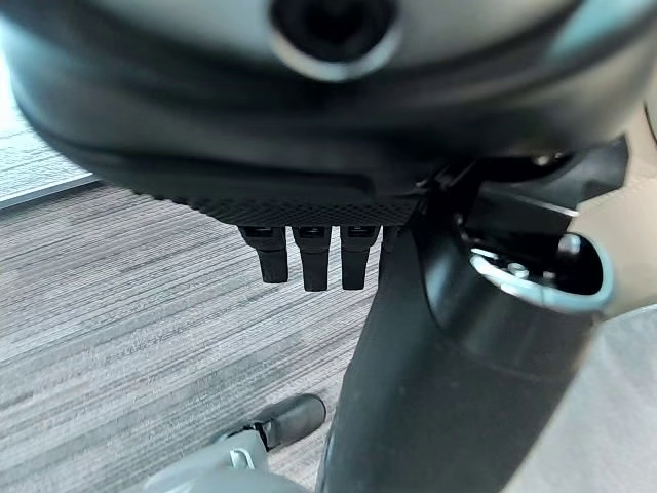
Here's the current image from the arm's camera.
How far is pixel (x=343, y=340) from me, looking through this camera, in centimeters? 55.1 cm.
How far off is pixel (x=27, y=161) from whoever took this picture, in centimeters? About 49.2 cm.
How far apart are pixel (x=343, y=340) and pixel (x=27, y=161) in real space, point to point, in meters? roughly 0.592 m
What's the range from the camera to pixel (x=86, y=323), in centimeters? Pixel (x=86, y=323) sits about 48.6 cm away.
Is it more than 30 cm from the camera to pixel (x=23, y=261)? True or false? true
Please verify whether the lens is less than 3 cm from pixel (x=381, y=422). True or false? false
